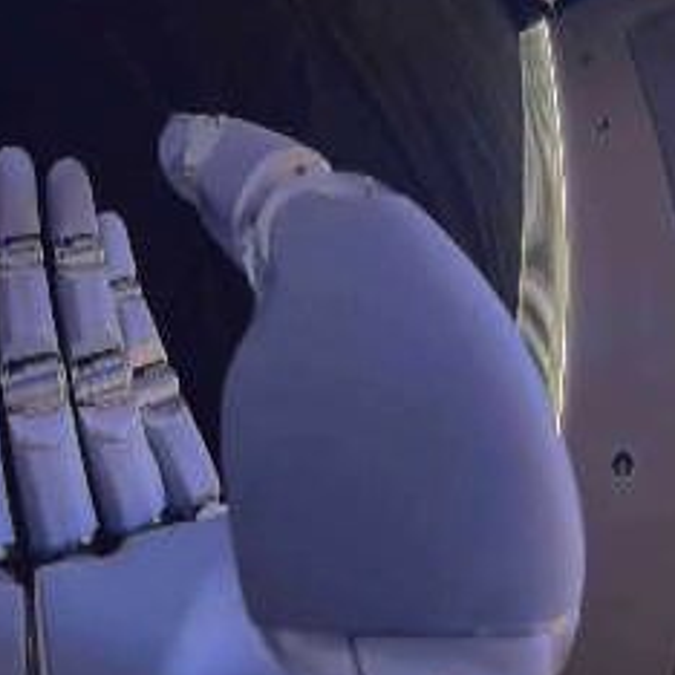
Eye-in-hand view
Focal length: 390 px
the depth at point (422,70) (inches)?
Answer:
approx. 46.1 inches
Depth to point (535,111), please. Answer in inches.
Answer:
approx. 84.2 inches
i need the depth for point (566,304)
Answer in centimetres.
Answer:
approx. 173.7 centimetres
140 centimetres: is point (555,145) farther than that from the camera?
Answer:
yes
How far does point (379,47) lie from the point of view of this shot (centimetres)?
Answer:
approx. 96.8 centimetres
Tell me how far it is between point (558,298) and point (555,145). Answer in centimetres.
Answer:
approx. 76.5 centimetres
